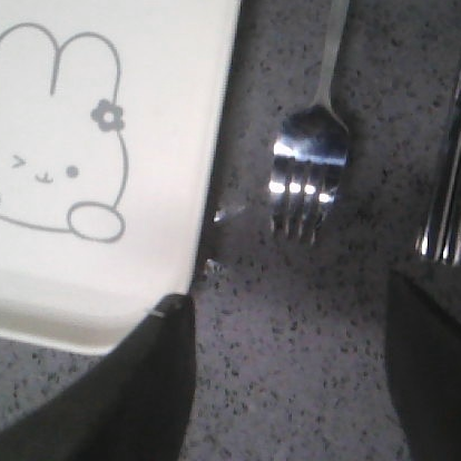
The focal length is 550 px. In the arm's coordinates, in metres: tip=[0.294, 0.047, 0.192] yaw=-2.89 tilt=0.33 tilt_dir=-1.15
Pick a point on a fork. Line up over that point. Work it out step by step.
Fork: pixel (312, 143)
Where the gripper would land: (307, 261)
Error right in the picture ≈ 0.003 m
Error up in the picture ≈ 0.043 m
Picture right, in the arm's axes = (cos(yaw), sin(yaw)) = (cos(-2.89), sin(-2.89)) = (-0.969, -0.249)
Picture up, in the arm's axes = (-sin(yaw), cos(yaw)) = (0.249, -0.969)
Move = error right · picture right + error up · picture up = 0.003 · (-0.969, -0.249) + 0.043 · (0.249, -0.969) = (0.008, -0.042) m
Target = tip + move = (0.294, 0.047) + (0.008, -0.042) = (0.302, 0.005) m
Length of the move = √(0.008² + (-0.042)²) = 0.043 m
Lined up already (within 0.02 m)? 0.043 ≥ 0.02, so no
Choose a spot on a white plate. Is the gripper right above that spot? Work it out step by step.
White plate: pixel (87, 35)
Where the gripper would land: (307, 261)
Error right in the picture ≈ -0.075 m
Error up in the picture ≈ 0.082 m
Picture right, in the arm's axes = (cos(yaw), sin(yaw)) = (cos(-2.89), sin(-2.89)) = (-0.969, -0.249)
Picture up, in the arm's axes = (-sin(yaw), cos(yaw)) = (0.249, -0.969)
Move = error right · picture right + error up · picture up = -0.075 · (-0.969, -0.249) + 0.082 · (0.249, -0.969) = (0.093, -0.061) m
Target = tip + move = (0.294, 0.047) + (0.093, -0.061) = (0.387, -0.014) m
Length of the move = √(0.093² + (-0.061)²) = 0.111 m
Lined up (within 0.02 m)? 0.111 ≥ 0.02, so no
